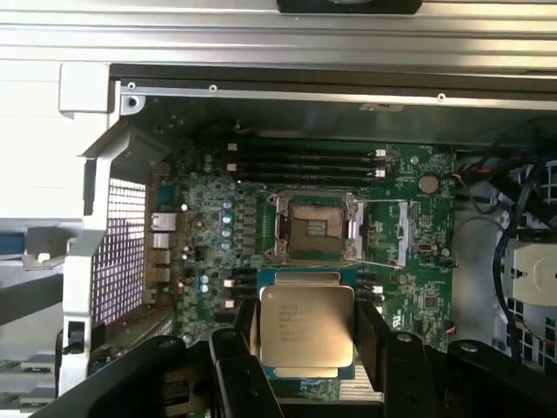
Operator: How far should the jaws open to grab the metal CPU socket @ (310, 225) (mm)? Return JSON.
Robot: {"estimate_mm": 75}
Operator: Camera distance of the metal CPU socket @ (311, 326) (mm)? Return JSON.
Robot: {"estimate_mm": 135}
